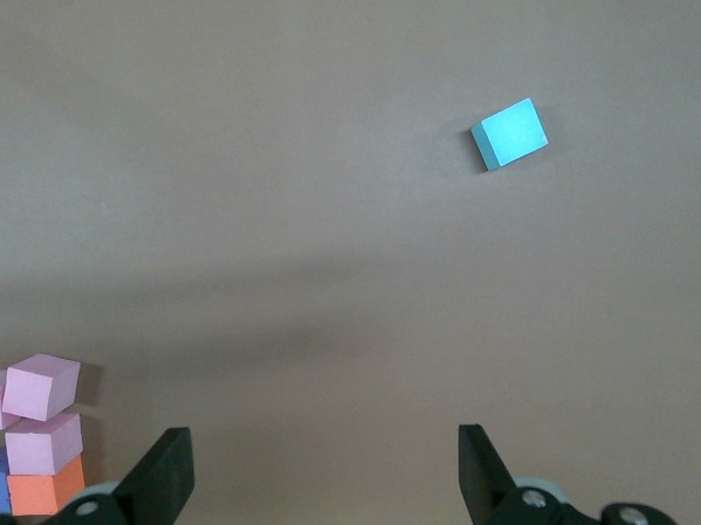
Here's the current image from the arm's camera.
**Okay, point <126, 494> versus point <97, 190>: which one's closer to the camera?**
Point <126, 494> is the nearer one.

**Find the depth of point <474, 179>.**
Maybe 23 inches.

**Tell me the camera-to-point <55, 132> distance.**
Its depth is about 24 inches.

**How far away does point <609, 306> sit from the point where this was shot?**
Close to 24 inches.

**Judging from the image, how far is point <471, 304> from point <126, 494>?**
Approximately 21 inches.

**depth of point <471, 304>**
Somewhere near 24 inches.

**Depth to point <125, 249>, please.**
Point <125, 249> sits about 24 inches away.

